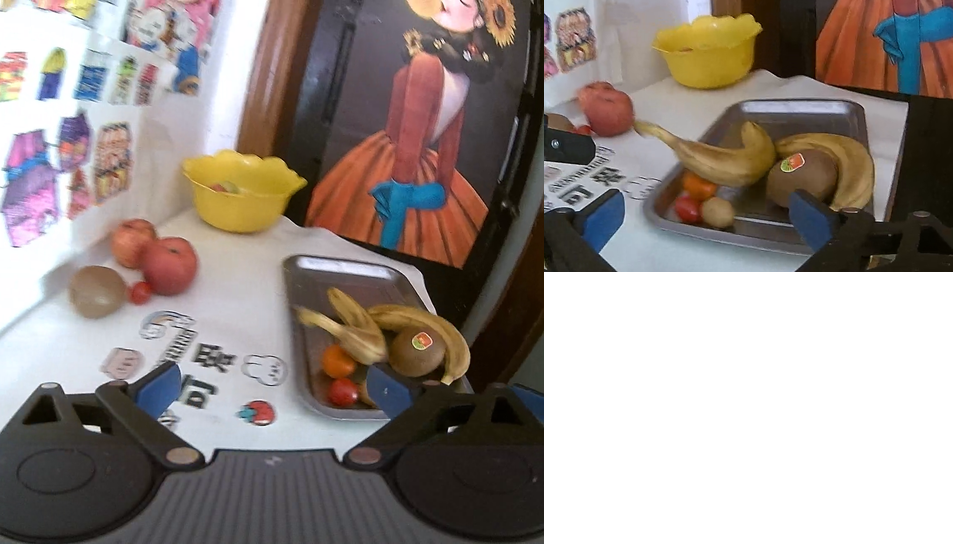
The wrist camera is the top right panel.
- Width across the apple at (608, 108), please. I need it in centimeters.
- Approximately 7.3 cm
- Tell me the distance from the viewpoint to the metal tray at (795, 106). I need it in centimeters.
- Approximately 47.6 cm
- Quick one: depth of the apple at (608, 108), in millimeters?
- Approximately 443 mm
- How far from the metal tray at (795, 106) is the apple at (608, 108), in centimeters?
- Approximately 27.3 cm
